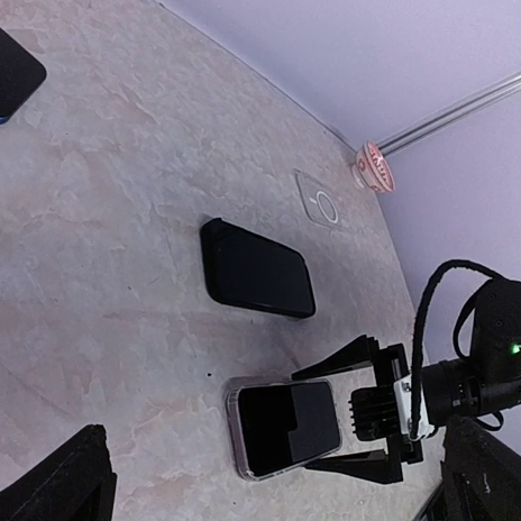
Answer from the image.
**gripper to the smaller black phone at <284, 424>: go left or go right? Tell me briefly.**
Hmm, right.

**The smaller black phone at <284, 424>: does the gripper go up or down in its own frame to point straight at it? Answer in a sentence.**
It's down.

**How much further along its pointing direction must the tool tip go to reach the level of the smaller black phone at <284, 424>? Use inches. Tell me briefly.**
Around 6.0 inches forward.

